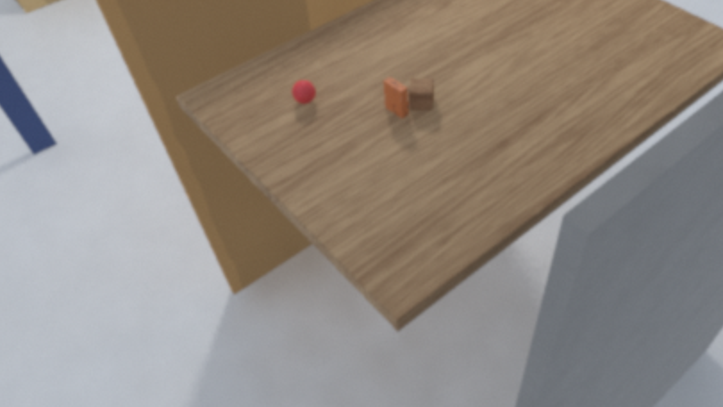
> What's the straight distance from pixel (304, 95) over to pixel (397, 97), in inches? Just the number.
6.3
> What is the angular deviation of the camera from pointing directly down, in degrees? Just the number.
41
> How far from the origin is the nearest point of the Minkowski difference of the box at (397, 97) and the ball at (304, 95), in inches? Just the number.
4.7
